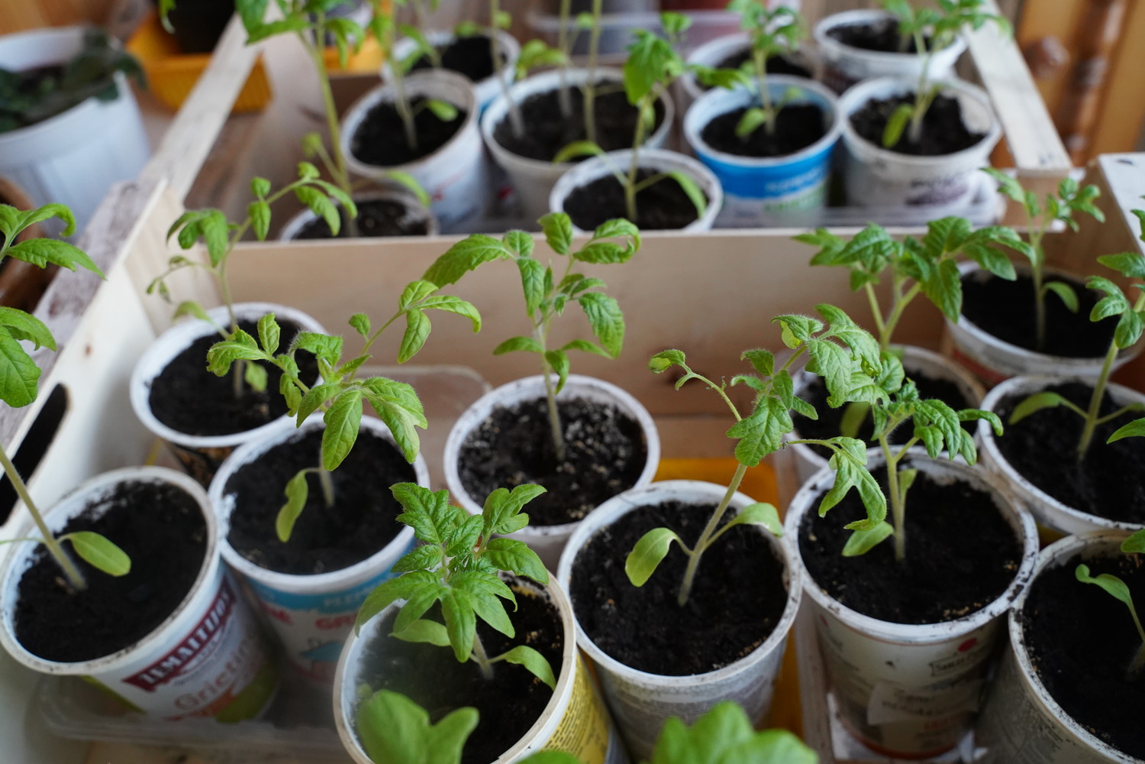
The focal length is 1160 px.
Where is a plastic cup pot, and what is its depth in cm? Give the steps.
Pixel: (528, 393)
Opposite edges: (446, 484), (645, 409)
Size in the image = sqrt((645 - 446)^2 + (484 - 409)^2) = 213 px
Real size: about 9.8 cm
Depth = focal length * real size / size in the image = 1160 * 9.8 / 213 = 53.4 cm
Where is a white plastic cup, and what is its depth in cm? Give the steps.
Pixel: (320, 594)
Opposite edges: (283, 422), (329, 683)
Size in the image = sqrt((329 - 283)^2 + (683 - 422)^2) = 265 px
Real size: about 11.3 cm
Depth = focal length * real size / size in the image = 1160 * 11.3 / 265 = 49.5 cm
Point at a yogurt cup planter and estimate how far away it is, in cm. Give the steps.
Pixel: (911, 658)
Opposite edges: (895, 754), (936, 461)
Size in the image = sqrt((936 - 895)^2 + (754 - 461)^2) = 296 px
Real size: about 12.0 cm
Depth = focal length * real size / size in the image = 1160 * 12.0 / 296 = 47.0 cm
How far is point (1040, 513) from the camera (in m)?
0.47
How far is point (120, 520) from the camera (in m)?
0.50
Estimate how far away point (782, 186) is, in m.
0.65
